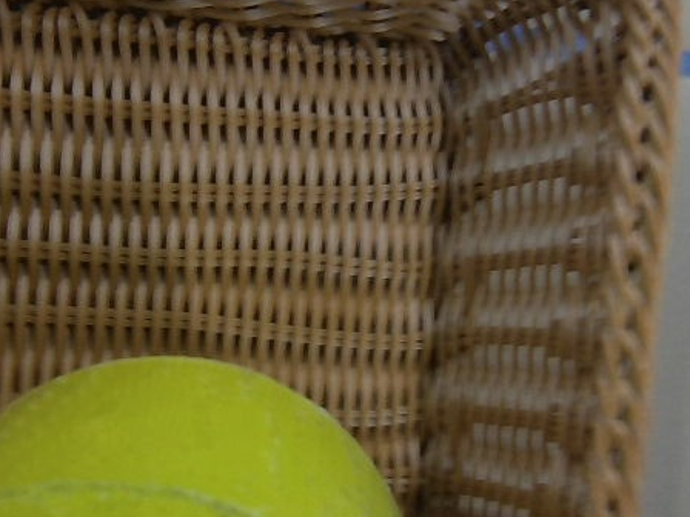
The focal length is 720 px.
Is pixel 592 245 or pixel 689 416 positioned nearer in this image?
pixel 592 245

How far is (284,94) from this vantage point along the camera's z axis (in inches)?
8.45

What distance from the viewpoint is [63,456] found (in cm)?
10.3

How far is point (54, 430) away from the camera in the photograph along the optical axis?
0.111 m

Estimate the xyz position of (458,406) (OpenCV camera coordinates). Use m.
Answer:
(0.035, 0.046, 0.223)

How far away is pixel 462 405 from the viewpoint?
0.222 meters

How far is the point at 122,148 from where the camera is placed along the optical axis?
20.4 centimetres

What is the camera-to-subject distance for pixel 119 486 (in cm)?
9.7

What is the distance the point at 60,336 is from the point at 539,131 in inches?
5.85

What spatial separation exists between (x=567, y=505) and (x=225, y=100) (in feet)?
0.483

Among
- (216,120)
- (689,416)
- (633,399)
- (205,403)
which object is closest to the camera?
(205,403)

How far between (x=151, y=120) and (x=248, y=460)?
0.411 ft

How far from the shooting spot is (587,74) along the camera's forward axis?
0.636 ft

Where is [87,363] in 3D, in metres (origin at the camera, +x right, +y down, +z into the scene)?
(-0.074, 0.030, 0.204)

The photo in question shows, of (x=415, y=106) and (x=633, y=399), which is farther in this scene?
(x=415, y=106)

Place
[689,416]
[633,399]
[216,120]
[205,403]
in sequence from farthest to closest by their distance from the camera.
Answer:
[689,416] > [216,120] > [633,399] > [205,403]

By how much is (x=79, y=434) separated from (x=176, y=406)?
1.6 cm

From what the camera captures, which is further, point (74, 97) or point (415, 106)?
point (415, 106)

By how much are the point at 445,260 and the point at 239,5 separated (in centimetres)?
10.0

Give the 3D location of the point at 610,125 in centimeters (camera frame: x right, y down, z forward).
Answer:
(6.9, -3.5, 18.7)

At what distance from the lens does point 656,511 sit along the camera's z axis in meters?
0.267

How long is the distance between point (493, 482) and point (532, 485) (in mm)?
14

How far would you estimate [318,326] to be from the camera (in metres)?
0.221
